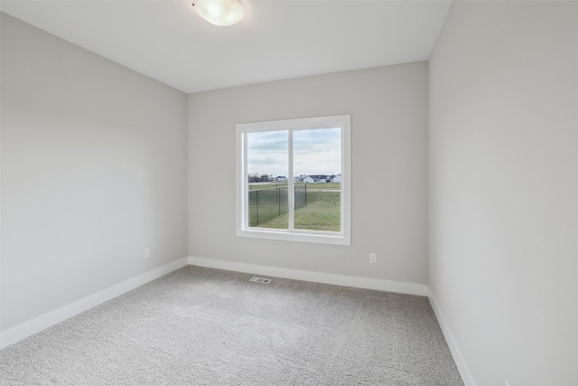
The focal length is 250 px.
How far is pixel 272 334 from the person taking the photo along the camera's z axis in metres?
2.25

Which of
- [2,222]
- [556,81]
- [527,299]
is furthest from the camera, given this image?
[2,222]

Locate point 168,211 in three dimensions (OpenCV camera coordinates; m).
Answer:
(-1.75, 0.26, 3.71)

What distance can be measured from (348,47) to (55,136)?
295 cm

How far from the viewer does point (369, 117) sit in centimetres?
310

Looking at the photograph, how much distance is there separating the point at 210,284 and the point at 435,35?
3689 millimetres

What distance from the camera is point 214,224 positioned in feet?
12.8

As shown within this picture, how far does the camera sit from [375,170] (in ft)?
10.2

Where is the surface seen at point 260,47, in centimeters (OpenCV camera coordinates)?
(-29, -147, 258)

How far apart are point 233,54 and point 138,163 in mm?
1790

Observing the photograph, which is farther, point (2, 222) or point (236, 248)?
point (236, 248)

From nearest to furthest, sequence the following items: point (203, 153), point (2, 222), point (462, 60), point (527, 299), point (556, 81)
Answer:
point (556, 81)
point (527, 299)
point (462, 60)
point (2, 222)
point (203, 153)

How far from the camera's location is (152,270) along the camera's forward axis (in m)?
3.46

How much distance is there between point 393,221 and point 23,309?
3.69 metres

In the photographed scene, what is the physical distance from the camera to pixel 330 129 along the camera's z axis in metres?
3.38

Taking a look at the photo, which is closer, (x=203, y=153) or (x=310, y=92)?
(x=310, y=92)

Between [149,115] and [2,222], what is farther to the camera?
[149,115]

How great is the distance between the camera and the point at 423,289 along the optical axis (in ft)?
9.70

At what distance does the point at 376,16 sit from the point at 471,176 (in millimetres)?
1505

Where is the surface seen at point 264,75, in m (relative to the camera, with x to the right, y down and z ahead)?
(-0.32, -1.51, 3.29)

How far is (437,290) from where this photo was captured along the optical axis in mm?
2502

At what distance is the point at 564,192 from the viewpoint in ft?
2.66

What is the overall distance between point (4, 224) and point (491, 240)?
3.42 meters
